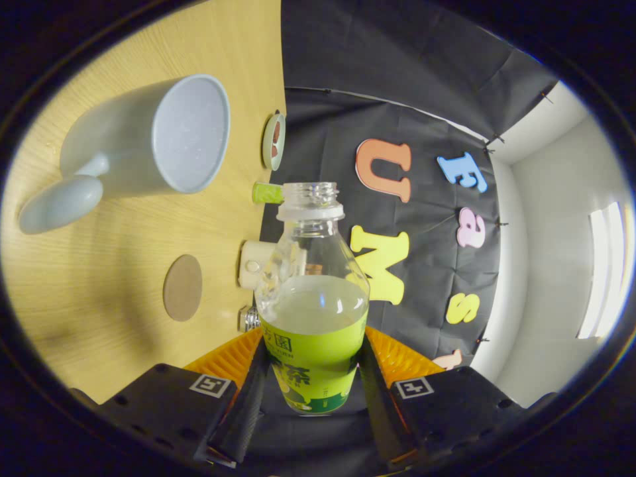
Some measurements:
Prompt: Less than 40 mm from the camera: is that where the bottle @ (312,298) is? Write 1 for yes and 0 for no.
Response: 0

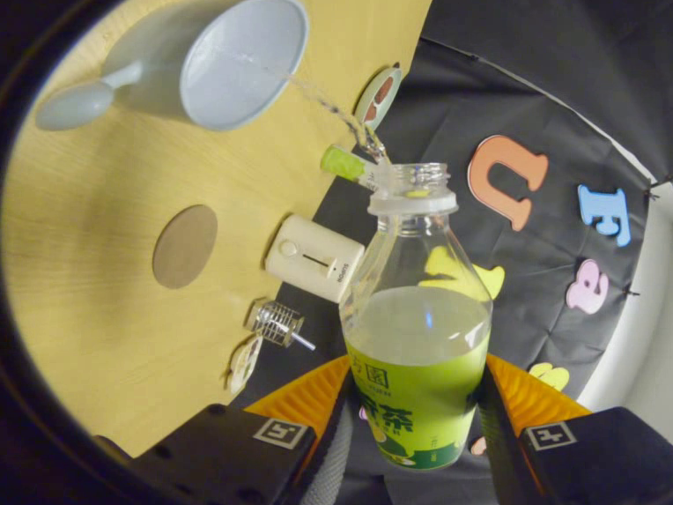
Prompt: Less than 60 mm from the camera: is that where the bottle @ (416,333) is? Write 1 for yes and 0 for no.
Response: 0

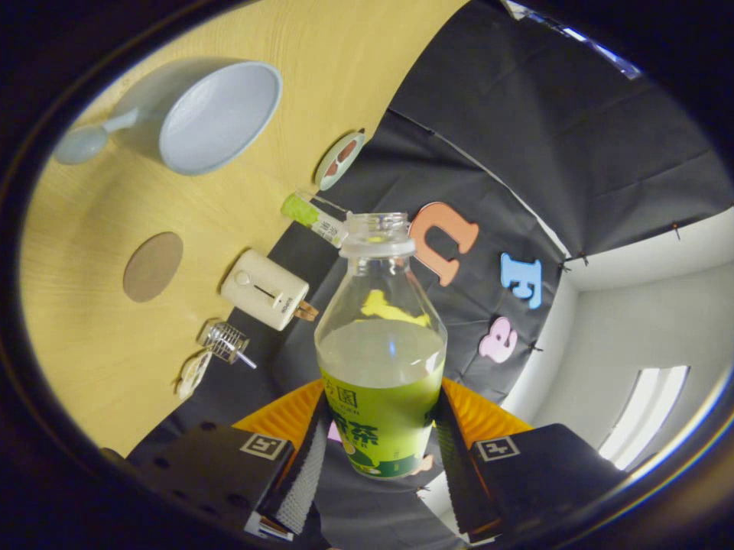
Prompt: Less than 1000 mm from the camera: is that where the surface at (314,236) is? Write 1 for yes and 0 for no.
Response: 1

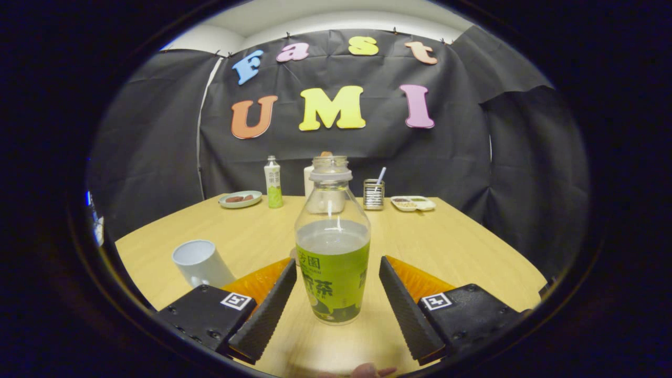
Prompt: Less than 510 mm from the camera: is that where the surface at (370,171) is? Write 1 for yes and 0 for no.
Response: 0

